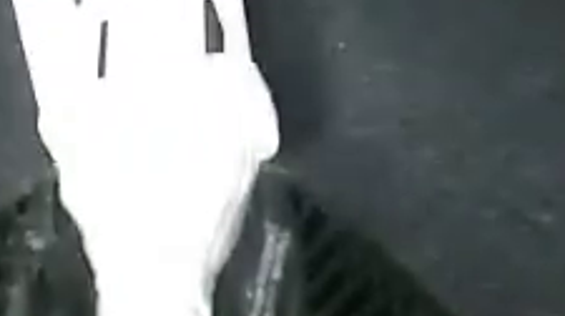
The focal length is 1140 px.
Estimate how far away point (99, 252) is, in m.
0.120
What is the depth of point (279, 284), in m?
0.112
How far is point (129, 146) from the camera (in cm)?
12.8
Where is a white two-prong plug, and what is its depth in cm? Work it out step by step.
Position in the image: (156, 119)
Edges: (60, 179), (276, 132)
Apparent size = sqrt((276 - 60)^2 + (179 - 132)^2) = 221 px
True size ≈ 2.6 cm
Distance from the camera = focal length * true size / apparent size = 1140 * 2.6 / 221 = 13.4 cm
